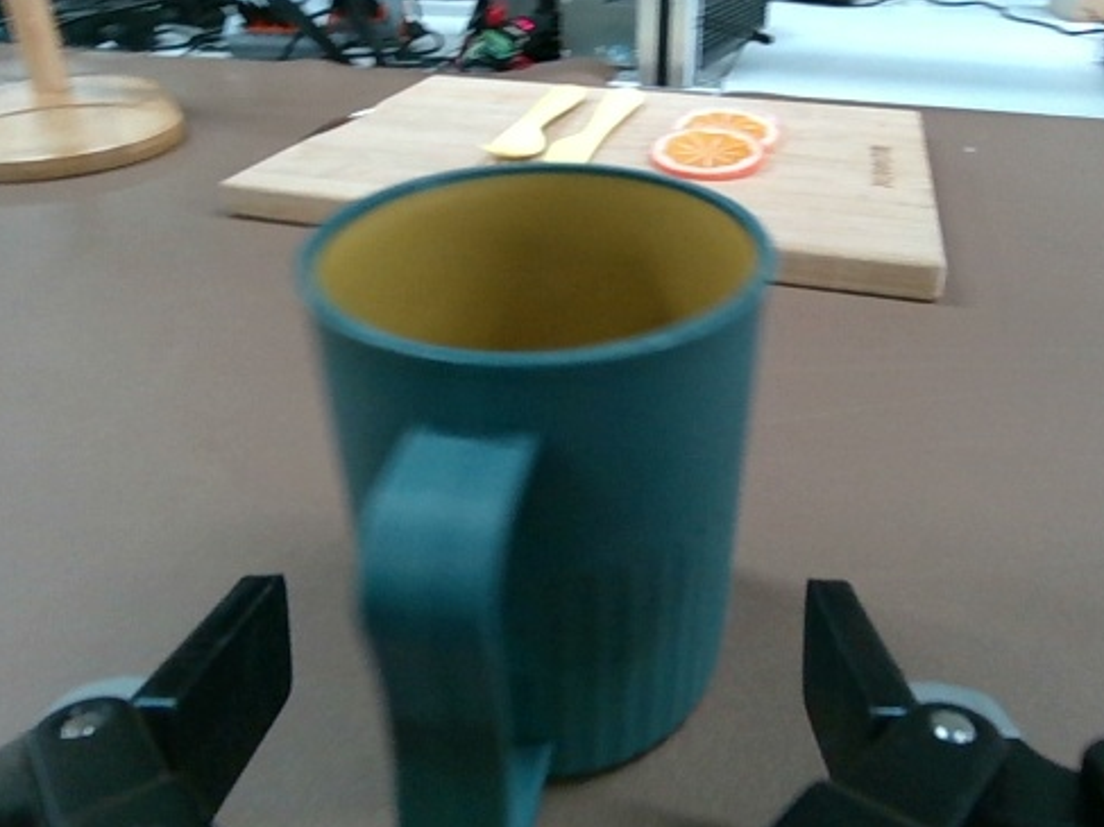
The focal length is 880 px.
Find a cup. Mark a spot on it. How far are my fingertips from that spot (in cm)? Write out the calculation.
Where the fingertips would meet: at (546, 629), depth ≈ 16.4 cm
Cup: at (617, 424), depth ≈ 12.8 cm
Forward = object depth - fingertip depth = 12.8 - 16.4 = -3.6 cm
Right of the fingertips ≈ 1.3 cm
Down from the fingertips ≈ -4.4 cm
Distance = √(forward² + right² + down²) = √((-3.6)² + 1.3² + (-4.4)²) = 5.8 cm
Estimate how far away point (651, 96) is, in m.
0.56
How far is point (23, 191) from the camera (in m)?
0.45
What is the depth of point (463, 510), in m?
0.11
